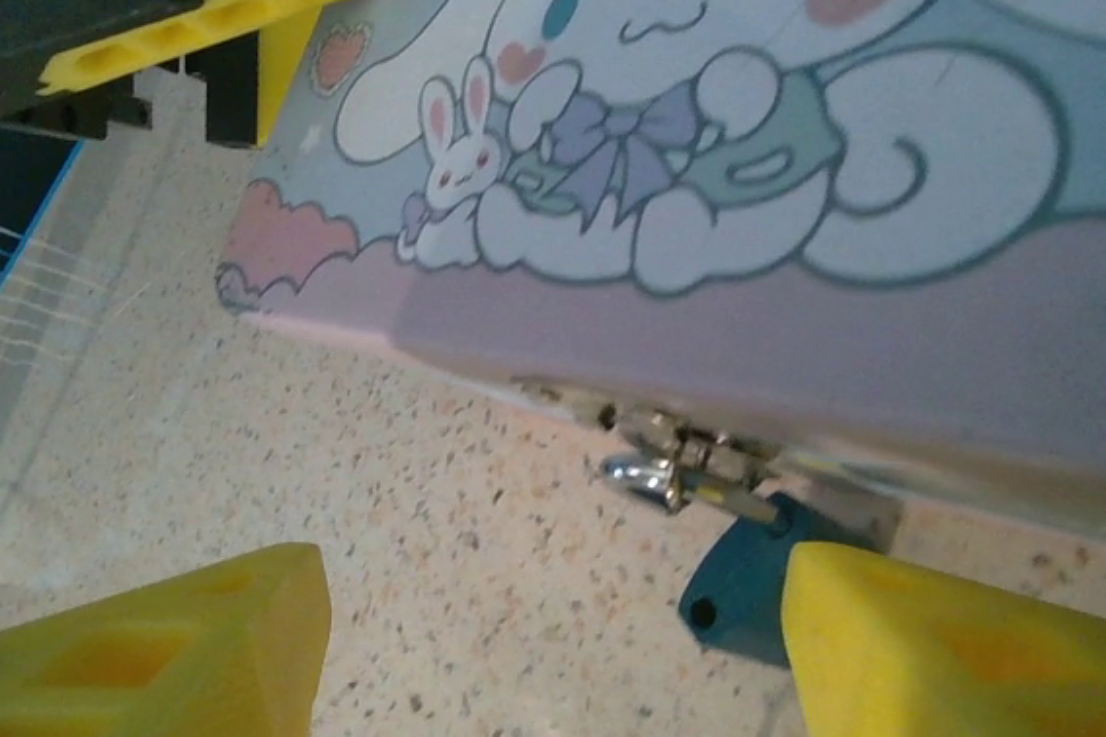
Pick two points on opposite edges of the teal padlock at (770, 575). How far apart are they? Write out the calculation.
Real size: about 2.4 cm
Edge pixels: (719, 647), (817, 511)
Apparent size = sqrt((817 - 719)^2 + (647 - 511)^2) = 168 px
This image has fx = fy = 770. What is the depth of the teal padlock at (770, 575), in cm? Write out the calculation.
Depth = focal length * real size / apparent size = 770 * 2.4 / 168 = 11.0 cm
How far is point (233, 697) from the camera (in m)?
0.069
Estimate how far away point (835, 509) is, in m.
0.125
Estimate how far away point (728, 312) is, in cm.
6.4
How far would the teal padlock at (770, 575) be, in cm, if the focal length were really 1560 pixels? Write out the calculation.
Depth = focal length * real size / apparent size = 1560 * 2.4 / 168 = 22.3 cm
